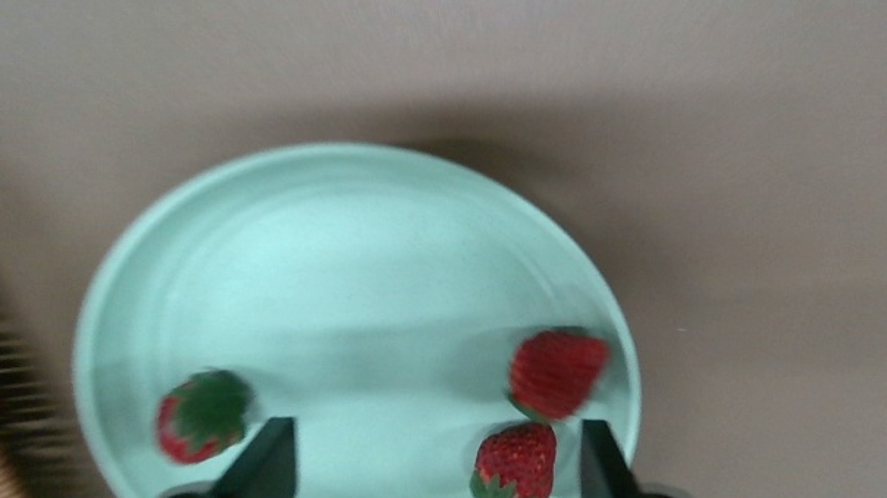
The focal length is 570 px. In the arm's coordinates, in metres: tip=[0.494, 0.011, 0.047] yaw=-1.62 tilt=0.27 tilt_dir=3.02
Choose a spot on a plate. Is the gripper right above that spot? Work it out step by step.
Plate: at (338, 247)
Going straight down, the gripper lands at: (449, 337)
Error right in the picture ≈ -0.039 m
Error up in the picture ≈ 0.037 m
Picture right, in the arm's axes = (cos(yaw), sin(yaw)) = (cos(-1.62), sin(-1.62)) = (-0.049, -0.999)
Picture up, in the arm's axes = (-sin(yaw), cos(yaw)) = (0.999, -0.049)
Move = error right × picture right + error up × picture up = -0.039 × (-0.049, -0.999) + 0.037 × (0.999, -0.049) = (0.039, 0.037) m
Goal = tip + move = (0.494, 0.011) + (0.039, 0.037) = (0.533, 0.048) m
Length of the move = √(0.039² + 0.037²) = 0.054 m
Lined up (within 0.02 m)? 0.054 ≥ 0.02, so no
